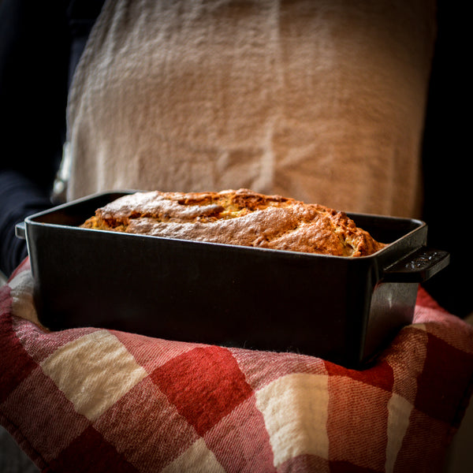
- est. length of the baked bread loaf at (237, 222): 214 mm.
- the black loaf pan at (228, 285) camera range: 540 mm.
